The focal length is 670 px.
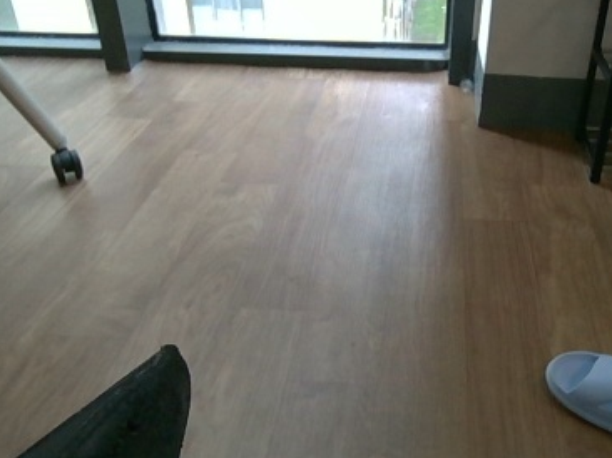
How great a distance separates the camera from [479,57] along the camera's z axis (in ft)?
4.704

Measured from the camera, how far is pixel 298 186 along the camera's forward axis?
1179 mm

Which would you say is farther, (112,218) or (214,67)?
(214,67)

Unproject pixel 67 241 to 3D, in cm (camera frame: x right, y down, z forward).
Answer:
(-35.7, 1.9, 106.3)

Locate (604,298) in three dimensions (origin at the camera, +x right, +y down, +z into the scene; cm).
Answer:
(40.4, 9.4, 86.1)

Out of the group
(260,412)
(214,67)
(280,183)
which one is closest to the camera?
(260,412)

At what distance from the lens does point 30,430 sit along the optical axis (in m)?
0.750

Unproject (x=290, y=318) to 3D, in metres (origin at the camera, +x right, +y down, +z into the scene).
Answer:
(-0.019, 0.116, 0.874)

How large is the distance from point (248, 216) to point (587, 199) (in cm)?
57.3

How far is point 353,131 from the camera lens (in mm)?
1380

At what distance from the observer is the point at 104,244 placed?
3.439 ft

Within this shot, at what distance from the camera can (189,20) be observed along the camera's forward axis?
1892 mm

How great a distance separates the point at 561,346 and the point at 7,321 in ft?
2.305

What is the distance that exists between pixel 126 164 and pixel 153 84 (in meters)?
0.433

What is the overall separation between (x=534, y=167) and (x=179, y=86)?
0.869 m

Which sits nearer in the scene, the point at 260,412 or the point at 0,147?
the point at 260,412

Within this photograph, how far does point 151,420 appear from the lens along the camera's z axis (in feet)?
0.290

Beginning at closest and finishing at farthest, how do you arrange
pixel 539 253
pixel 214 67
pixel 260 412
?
pixel 260 412
pixel 539 253
pixel 214 67

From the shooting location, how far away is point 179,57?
1.798 m

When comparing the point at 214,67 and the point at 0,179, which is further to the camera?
the point at 214,67

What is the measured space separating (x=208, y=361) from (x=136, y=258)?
10.33 inches

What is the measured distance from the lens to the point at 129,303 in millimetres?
920

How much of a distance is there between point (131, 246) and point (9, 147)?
48.1cm
